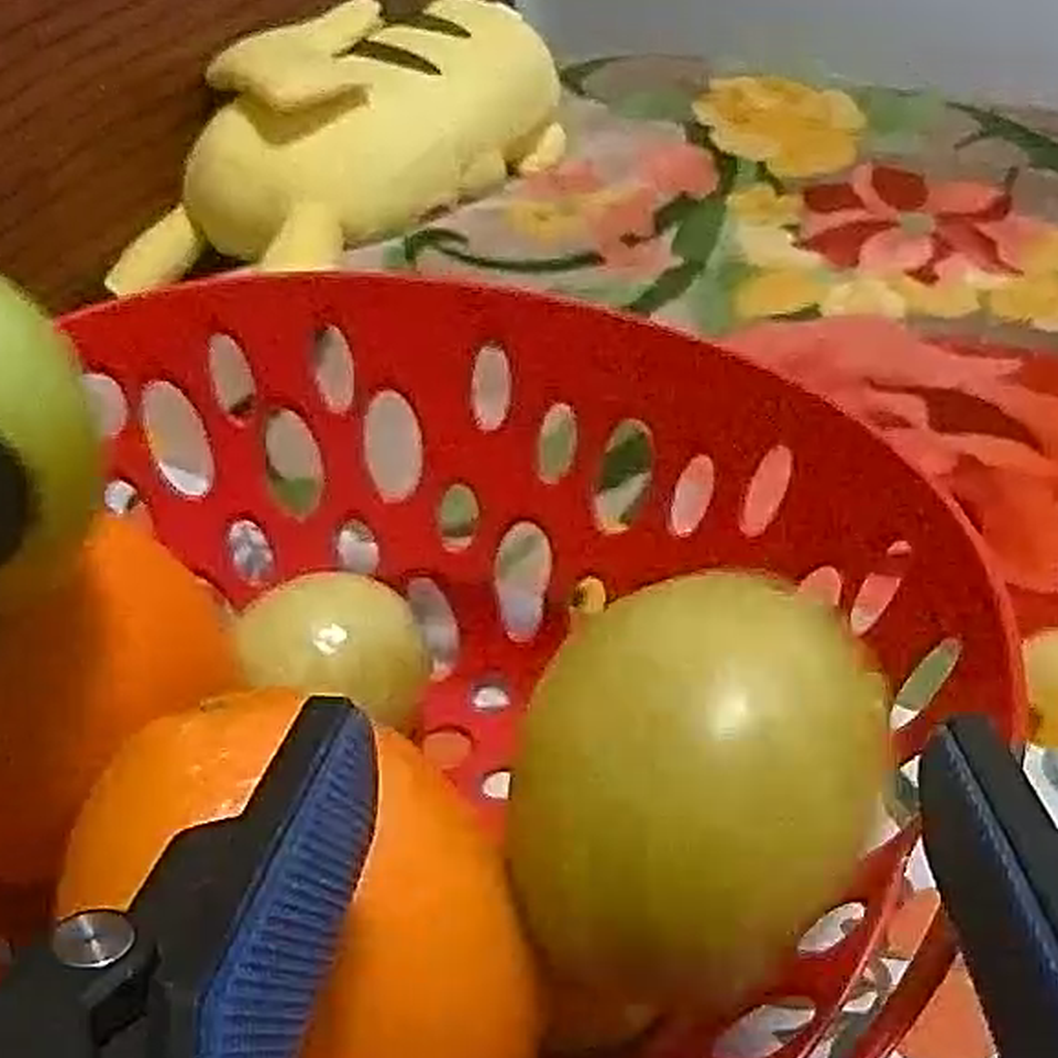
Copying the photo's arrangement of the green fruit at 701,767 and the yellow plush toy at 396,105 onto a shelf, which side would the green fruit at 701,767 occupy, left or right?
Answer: Right.
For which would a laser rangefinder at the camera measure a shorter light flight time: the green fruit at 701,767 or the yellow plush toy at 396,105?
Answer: The green fruit.
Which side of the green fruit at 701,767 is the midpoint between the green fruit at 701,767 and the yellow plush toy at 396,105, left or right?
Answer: Left.
